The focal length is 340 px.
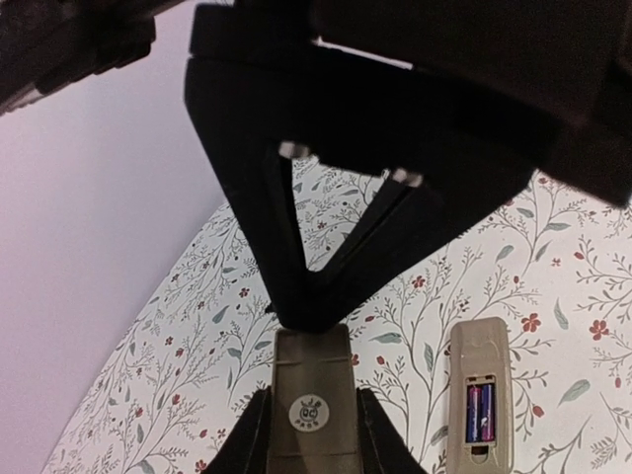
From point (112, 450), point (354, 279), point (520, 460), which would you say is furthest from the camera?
point (112, 450)

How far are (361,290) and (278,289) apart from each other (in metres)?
0.02

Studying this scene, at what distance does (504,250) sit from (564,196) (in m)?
0.10

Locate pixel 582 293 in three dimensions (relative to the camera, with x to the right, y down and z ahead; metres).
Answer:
(0.237, 0.054, 0.228)

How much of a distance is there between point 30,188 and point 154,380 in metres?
0.36

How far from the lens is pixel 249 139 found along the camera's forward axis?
2.10 inches

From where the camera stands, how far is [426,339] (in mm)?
283

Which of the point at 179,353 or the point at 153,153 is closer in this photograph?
the point at 179,353

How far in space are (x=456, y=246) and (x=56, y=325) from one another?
1.966 feet

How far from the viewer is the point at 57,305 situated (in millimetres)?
435

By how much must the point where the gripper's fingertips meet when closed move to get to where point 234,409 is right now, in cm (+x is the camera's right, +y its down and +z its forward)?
(-8.4, 13.6, 22.6)

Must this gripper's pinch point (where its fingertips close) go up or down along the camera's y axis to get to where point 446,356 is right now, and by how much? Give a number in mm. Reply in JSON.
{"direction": "down", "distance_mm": 55}

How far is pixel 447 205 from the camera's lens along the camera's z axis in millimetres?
60

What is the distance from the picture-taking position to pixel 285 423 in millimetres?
76

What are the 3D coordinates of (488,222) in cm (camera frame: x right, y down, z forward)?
(19.3, -1.1, 33.7)

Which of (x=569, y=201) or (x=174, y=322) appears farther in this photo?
(x=174, y=322)

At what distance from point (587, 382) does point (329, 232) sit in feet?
1.16

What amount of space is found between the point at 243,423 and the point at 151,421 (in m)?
0.39

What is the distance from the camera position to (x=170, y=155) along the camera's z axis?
0.61 meters

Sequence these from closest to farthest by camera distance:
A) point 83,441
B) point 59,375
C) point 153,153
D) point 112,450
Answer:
1. point 112,450
2. point 83,441
3. point 59,375
4. point 153,153

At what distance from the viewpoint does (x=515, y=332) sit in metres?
0.24

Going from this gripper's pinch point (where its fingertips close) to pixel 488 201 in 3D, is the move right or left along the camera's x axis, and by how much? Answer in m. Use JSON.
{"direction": "right", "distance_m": 0.032}

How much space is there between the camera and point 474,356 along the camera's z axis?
0.23 m

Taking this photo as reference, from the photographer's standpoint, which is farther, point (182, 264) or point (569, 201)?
point (182, 264)

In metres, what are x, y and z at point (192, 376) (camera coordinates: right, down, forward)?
(-0.152, 0.181, 0.380)

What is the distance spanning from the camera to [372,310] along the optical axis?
33.4 cm

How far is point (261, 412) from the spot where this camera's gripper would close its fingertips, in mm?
22
